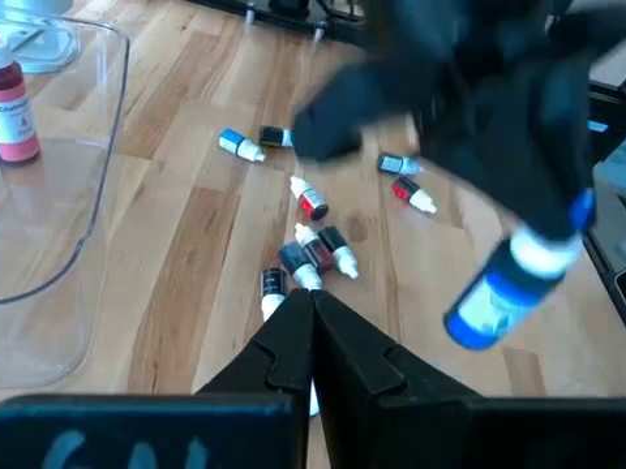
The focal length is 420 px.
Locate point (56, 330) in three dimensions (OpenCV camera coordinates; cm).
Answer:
(-16.4, 6.2, 25.6)

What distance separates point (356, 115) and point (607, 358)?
0.34 metres

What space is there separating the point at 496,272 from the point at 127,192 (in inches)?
11.30

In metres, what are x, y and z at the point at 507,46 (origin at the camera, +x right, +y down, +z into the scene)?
(0.083, -0.080, 0.187)

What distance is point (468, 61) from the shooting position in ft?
0.61

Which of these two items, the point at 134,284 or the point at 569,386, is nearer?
the point at 134,284

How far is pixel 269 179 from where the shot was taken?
0.41m

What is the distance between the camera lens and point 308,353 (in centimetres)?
7.1

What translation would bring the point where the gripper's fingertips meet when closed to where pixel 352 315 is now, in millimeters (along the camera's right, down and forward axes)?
(8, -3, -21)

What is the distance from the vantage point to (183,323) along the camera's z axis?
0.28 m

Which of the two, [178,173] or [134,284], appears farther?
[178,173]

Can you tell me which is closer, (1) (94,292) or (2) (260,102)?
(1) (94,292)

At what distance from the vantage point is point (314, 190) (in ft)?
1.28

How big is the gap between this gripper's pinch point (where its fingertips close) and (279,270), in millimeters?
210

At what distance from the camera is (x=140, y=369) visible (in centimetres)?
25.6

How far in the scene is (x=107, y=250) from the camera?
305mm

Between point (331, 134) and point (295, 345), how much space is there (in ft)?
0.40

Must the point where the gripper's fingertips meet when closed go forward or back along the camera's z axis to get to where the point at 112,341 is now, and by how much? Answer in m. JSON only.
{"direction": "forward", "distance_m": 0.152}

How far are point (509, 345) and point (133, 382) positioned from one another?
28.6cm

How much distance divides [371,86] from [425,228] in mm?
273

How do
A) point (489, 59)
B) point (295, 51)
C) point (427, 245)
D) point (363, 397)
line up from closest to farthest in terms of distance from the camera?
point (363, 397) < point (489, 59) < point (427, 245) < point (295, 51)

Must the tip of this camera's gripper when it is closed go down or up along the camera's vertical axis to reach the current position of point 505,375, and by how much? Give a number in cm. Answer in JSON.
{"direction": "down", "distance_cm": 8.7}

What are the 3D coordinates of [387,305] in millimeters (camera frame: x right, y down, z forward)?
(59, 57, 346)

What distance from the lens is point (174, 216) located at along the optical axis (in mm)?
346

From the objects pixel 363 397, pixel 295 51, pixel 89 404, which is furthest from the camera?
pixel 295 51

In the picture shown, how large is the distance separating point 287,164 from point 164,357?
23.5 cm

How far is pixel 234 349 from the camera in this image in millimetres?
283
